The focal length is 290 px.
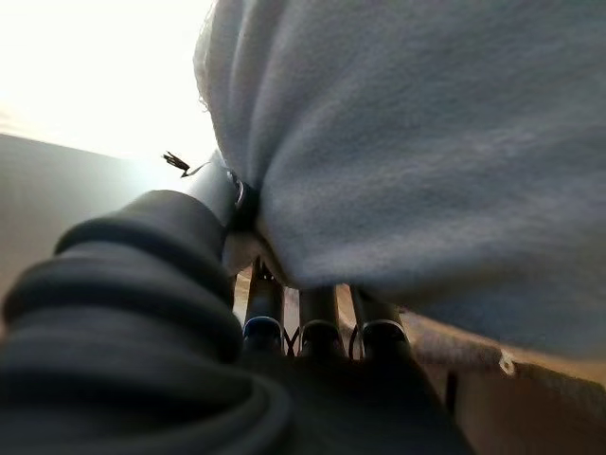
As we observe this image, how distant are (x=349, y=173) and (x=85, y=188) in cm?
101.4

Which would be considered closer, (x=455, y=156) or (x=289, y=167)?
(x=455, y=156)

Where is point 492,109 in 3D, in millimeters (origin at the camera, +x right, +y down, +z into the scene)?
(41, -20, 58)

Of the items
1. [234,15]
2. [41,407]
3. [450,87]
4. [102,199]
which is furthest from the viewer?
[102,199]

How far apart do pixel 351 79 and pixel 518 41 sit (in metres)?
0.03

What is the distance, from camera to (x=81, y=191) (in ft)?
2.91

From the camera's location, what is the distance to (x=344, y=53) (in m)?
0.07

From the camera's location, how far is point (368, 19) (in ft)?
0.21

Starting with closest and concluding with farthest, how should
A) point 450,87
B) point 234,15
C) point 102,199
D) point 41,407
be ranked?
point 41,407 → point 450,87 → point 234,15 → point 102,199

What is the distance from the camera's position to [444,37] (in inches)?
2.29

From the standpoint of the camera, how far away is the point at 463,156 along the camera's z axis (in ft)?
0.20

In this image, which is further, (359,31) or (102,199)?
(102,199)

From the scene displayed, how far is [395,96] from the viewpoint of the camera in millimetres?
66

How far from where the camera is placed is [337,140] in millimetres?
76

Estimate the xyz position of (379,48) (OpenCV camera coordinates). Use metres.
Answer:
(0.021, -0.036, 0.065)

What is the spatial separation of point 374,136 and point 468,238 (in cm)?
3.0

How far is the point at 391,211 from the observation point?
71 mm

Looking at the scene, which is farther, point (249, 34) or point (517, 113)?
point (249, 34)

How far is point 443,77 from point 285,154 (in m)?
0.04

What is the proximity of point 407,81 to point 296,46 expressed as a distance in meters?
0.03

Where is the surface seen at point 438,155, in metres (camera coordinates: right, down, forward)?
(0.034, -0.012, 0.064)

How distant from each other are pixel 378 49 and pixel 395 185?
0.03 metres

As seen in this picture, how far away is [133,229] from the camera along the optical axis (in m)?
0.05
